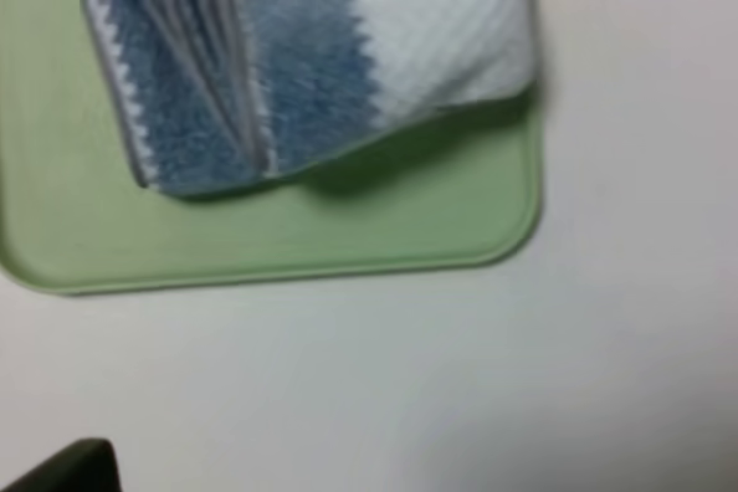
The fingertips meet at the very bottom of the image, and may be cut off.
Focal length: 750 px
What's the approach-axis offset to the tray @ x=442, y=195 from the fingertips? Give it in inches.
10.2
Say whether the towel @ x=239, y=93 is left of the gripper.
Yep
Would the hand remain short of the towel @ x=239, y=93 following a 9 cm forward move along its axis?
Yep
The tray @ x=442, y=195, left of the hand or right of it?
right
